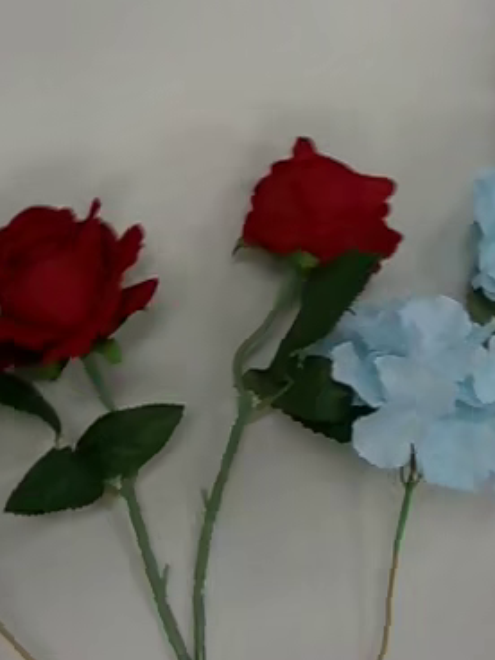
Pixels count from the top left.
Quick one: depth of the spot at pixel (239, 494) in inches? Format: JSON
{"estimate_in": 16.2}
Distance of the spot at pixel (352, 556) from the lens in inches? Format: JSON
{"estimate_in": 17.4}
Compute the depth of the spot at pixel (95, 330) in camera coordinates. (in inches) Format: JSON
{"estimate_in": 12.1}
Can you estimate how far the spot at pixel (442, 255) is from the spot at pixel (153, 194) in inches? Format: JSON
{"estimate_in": 7.9}
